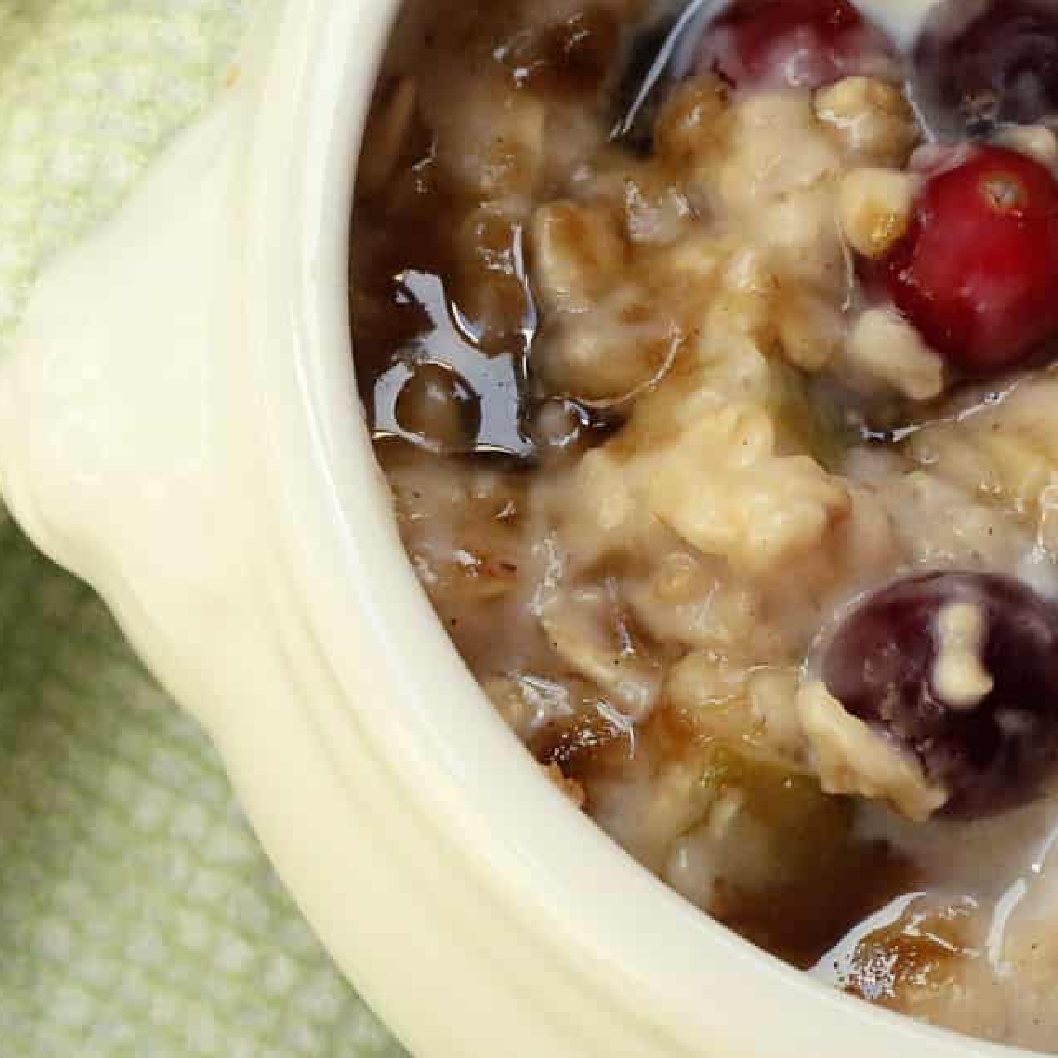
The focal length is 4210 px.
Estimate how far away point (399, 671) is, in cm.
21.3
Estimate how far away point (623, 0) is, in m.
0.239
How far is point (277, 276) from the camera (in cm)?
21.9
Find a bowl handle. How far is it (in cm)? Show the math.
Location: (142, 416)
Opposite edges: (173, 140), (173, 694)
Size in the image = 694 − 140 = 554 px
Actual size ≈ 3.1 cm
Depth = focal length × actual size ÷ size in the image = 4210 × 3.1 ÷ 554 = 23.6 cm
